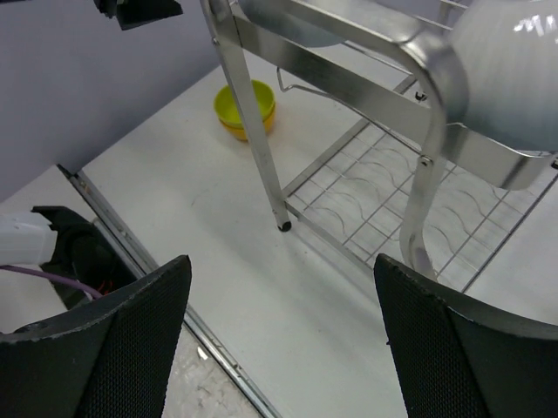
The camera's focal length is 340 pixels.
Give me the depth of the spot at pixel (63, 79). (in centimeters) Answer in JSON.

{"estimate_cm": 63.3}

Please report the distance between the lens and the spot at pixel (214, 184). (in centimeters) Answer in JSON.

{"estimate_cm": 64.3}

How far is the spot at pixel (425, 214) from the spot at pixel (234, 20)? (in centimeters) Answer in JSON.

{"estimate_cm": 20.5}

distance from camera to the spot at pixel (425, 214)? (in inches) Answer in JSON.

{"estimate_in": 9.7}

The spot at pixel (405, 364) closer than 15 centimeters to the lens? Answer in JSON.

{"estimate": true}

